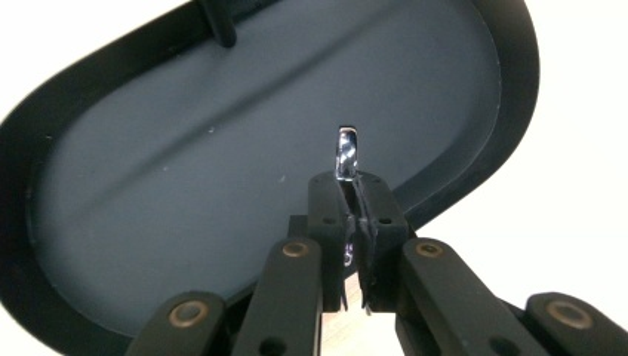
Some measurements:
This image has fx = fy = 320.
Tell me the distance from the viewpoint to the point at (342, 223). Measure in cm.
8.3 centimetres
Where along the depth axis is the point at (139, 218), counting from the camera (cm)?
17.4 centimetres
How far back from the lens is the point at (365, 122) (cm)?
19.1 centimetres
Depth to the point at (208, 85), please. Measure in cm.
17.9 centimetres
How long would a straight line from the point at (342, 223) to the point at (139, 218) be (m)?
0.137 metres
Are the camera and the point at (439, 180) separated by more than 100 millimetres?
yes
